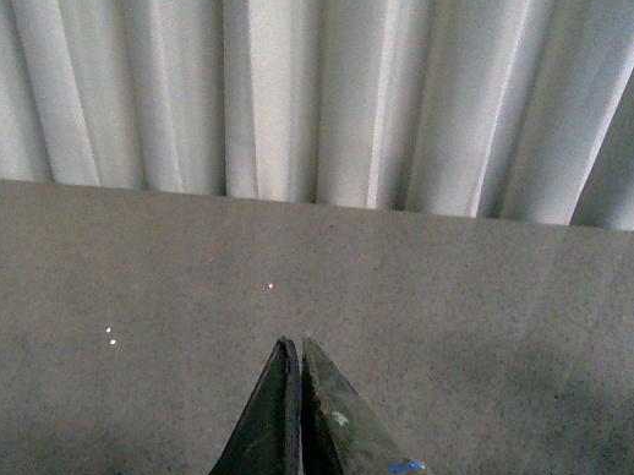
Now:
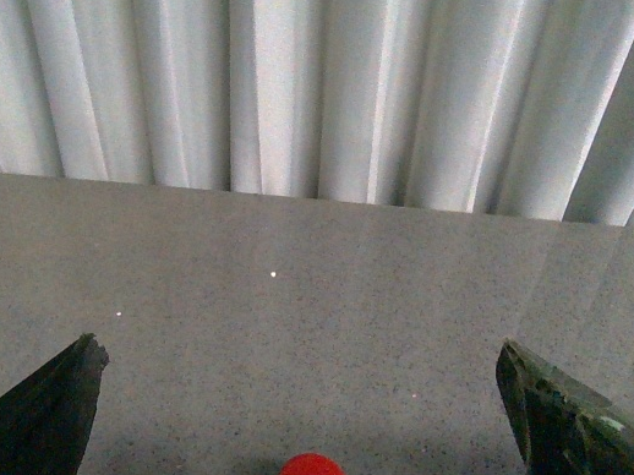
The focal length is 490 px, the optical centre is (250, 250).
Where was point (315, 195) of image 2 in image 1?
[313, 199]
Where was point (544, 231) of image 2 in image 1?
[550, 237]
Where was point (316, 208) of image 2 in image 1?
[315, 214]
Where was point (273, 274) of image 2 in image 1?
[270, 286]
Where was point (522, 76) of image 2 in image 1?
[527, 76]
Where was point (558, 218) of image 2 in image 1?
[565, 222]
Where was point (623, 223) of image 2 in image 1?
[632, 227]
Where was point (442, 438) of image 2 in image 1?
[450, 467]
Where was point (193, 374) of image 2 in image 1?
[186, 396]
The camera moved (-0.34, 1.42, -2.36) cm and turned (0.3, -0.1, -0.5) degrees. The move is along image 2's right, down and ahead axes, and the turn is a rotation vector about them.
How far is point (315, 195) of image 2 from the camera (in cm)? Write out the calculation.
In image 1: (313, 199)
Lens distortion: small
Without the rotation = (313, 199) rotated by (-0.3, 0.1, 0.5) degrees = (314, 202)
Shift in y = 202 - 195 = 7 px, too small to triangulate
Depth by eye ≈ 76.7 cm
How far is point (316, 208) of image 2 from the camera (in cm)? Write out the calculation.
In image 1: (315, 214)
Lens distortion: small
Without the rotation = (315, 214) rotated by (-0.3, 0.1, 0.5) degrees = (316, 217)
Shift in y = 217 - 208 = 9 px, too small to triangulate
Depth by eye ≈ 72.9 cm
